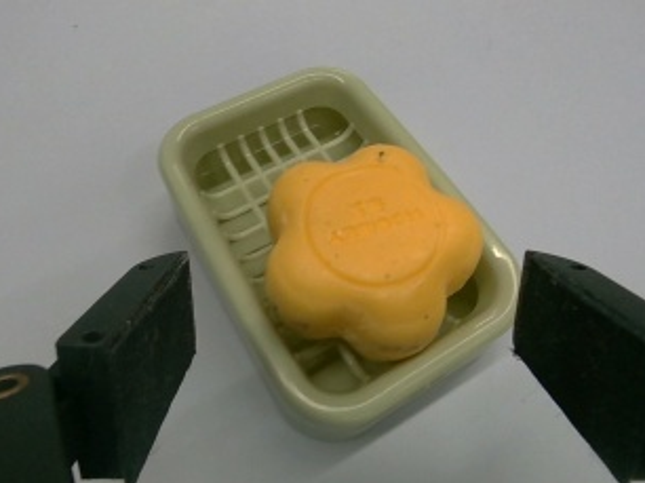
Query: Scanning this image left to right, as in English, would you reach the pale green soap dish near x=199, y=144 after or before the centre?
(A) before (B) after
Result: (A)
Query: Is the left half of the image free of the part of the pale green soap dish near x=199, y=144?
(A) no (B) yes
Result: (A)
